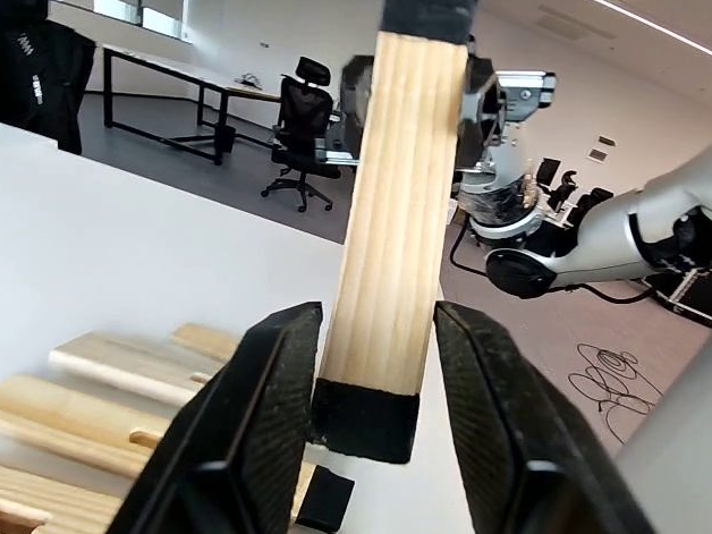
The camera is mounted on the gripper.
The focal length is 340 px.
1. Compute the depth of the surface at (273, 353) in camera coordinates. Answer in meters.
0.066 m
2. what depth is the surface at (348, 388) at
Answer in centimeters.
9.6 cm
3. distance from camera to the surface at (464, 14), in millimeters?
118 mm
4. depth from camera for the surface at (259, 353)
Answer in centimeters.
6.6 cm
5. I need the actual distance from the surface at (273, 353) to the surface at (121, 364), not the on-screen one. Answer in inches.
10.7 in
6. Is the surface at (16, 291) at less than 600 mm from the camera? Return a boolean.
true
